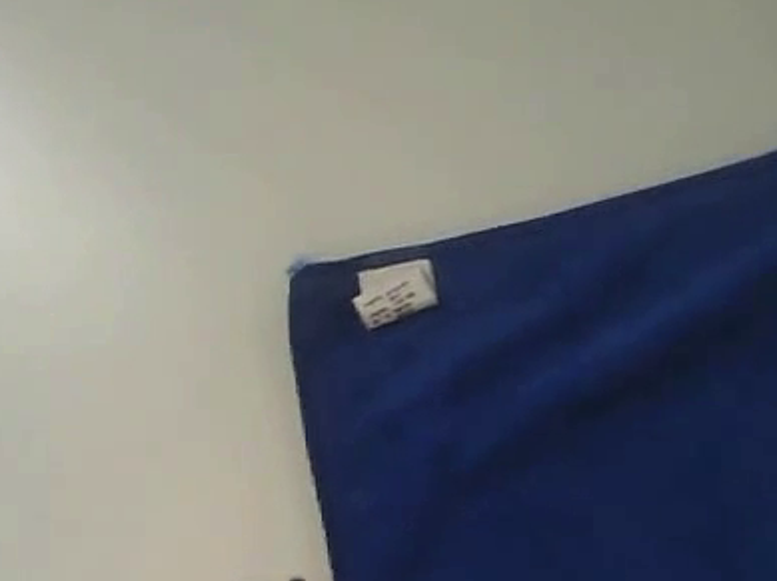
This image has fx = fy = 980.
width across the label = 0.8 inches
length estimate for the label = 1.1 inches
